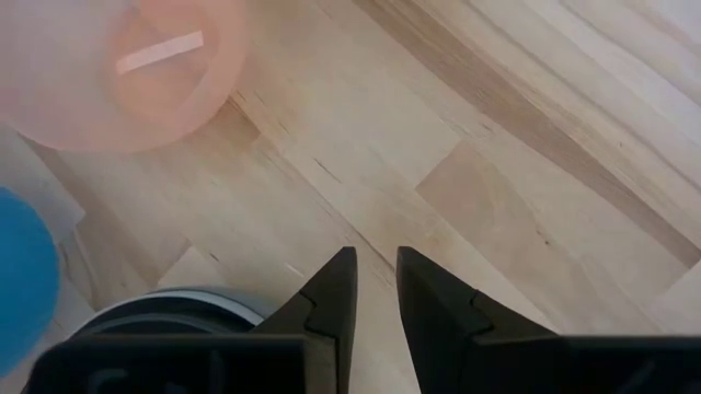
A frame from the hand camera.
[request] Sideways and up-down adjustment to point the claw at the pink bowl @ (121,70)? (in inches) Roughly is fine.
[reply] Left: 7 in, up: 2 in
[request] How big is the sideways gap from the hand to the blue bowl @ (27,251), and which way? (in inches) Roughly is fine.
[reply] Left: 9 in
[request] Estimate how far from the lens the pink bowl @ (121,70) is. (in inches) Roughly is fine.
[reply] 11 in
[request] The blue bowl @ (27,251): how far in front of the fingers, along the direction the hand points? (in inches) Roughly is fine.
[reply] 4 in
